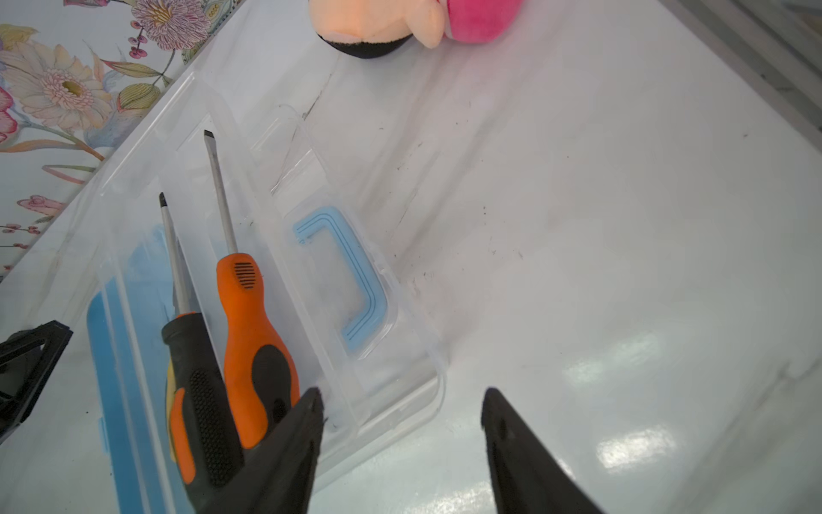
Held up as a printed transparency and seen from its reverse side, which side of the black-and-orange screwdriver @ (201, 423) would the blue handle @ (326, 218) be on, left or right?
Left
Would the camera flash's light be weaker by the time it reached the blue handle @ (326, 218) than at the orange-handled screwdriver @ (261, 372)?
Yes
If x increases rightward in the image, is the image x of the blue handle @ (326, 218) minus the image x of the black-and-orange screwdriver @ (201, 423) positive or negative?
Positive
Which way, right or left, should you tell someone standing in front of the camera and facing it to turn so the orange-handled screwdriver @ (261, 372) is straight ahead?
Right
